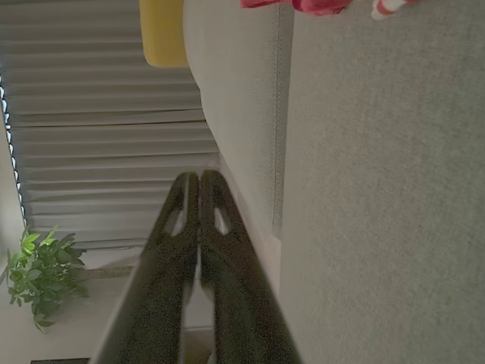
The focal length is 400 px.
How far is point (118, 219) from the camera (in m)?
4.166
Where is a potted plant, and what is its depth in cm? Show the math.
Location: (45, 265)
Opposite edges: (44, 236), (49, 324)
Span in pixels = √((49 − 44)² + (324 − 236)²) = 88 px
Physical span ≈ 73.9 cm
Distance from the camera = focal length × physical span / span in pixels = 400 × 73.9 / 88 = 335.9 cm
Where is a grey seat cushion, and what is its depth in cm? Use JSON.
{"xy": [237, 39], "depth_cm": 68.3}
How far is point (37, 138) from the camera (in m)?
3.824
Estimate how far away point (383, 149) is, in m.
0.197
